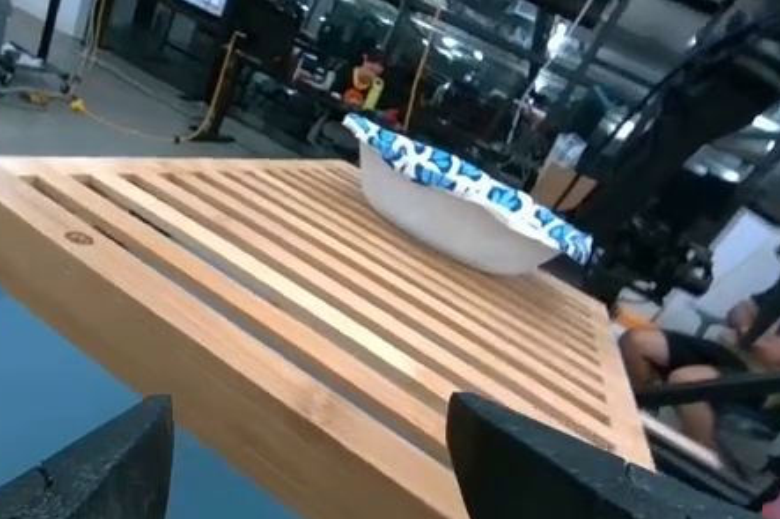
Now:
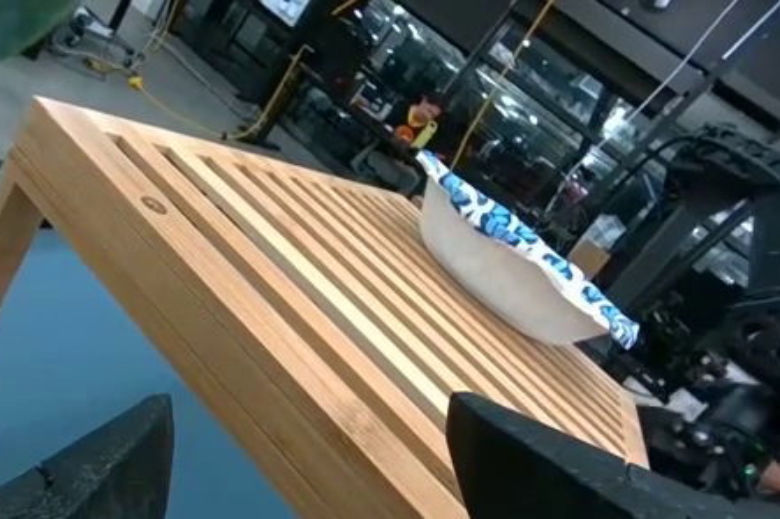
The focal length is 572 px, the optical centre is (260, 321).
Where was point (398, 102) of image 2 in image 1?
[341, 67]
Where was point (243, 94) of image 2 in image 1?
[187, 93]
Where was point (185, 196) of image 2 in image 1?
[111, 220]
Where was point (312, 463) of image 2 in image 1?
[279, 453]
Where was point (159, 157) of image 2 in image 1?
[79, 187]
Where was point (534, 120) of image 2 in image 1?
[479, 55]
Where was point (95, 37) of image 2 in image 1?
[27, 70]
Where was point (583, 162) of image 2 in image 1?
[535, 87]
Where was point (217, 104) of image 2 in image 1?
[163, 110]
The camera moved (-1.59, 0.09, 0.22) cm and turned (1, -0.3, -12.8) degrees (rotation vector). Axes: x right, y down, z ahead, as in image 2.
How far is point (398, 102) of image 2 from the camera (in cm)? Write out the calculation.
In image 1: (341, 67)
Lens distortion: small
With the camera's turn undone = (341, 67) rotated by (-1, 0.3, 12.8) degrees = (396, 103)
Parallax in x = 396 - 398 = -2 px, too small to triangulate
Estimated depth ~ 355.4 cm
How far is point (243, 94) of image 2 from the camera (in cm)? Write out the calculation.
In image 1: (187, 93)
Lens distortion: small
With the camera's turn undone = (187, 93) rotated by (-1, 0.3, 12.8) degrees = (241, 94)
Parallax in x = 241 - 243 = -2 px, too small to triangulate
Estimated depth ~ 392.8 cm
